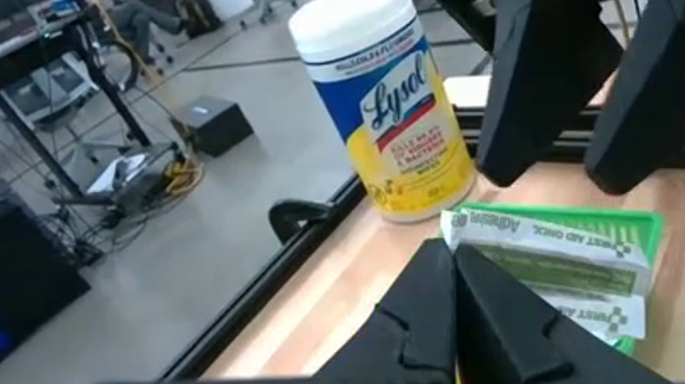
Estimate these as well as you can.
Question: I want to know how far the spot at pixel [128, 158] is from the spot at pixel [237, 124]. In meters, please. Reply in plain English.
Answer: Somewhere around 0.67 m.

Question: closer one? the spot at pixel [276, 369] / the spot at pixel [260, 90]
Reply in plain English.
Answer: The spot at pixel [276, 369] is nearer the lens.

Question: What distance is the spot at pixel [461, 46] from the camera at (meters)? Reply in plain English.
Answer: It's about 3.11 m away.

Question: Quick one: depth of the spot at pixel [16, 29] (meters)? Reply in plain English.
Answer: Looks like 3.04 m.

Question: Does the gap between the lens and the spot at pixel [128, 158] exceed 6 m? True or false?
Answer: false

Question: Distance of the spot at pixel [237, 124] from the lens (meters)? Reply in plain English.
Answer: I'd say 3.31 m.

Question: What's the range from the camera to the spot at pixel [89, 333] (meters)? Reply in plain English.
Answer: Maybe 2.34 m.

